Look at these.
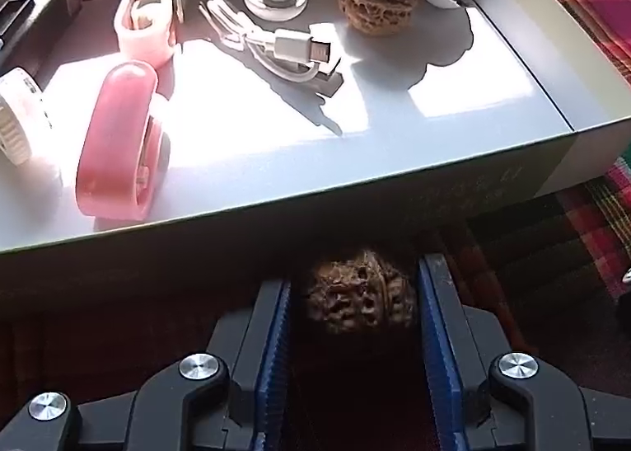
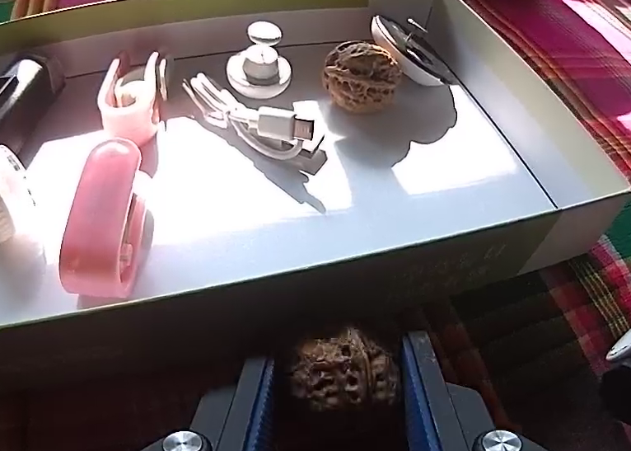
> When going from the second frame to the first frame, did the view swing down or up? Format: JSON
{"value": "down"}
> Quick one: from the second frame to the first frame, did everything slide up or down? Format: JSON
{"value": "up"}
